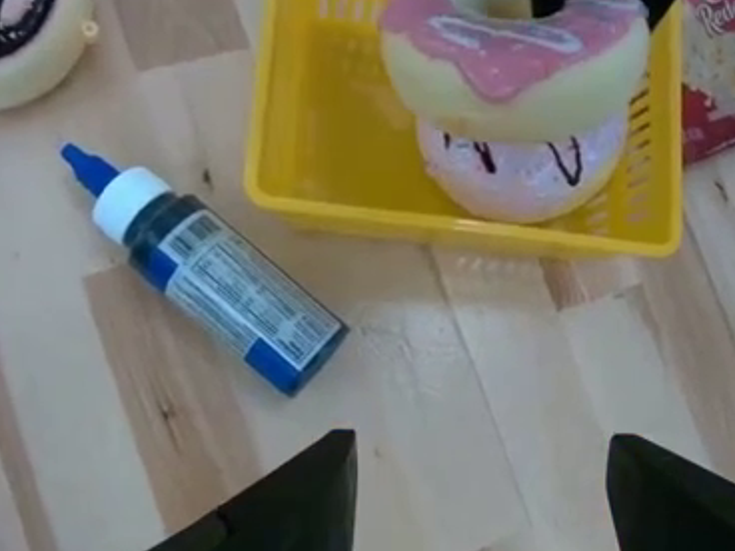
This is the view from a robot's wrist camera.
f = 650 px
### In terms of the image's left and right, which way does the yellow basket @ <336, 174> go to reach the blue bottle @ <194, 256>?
left

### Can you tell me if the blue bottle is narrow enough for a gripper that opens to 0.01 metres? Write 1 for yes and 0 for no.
0

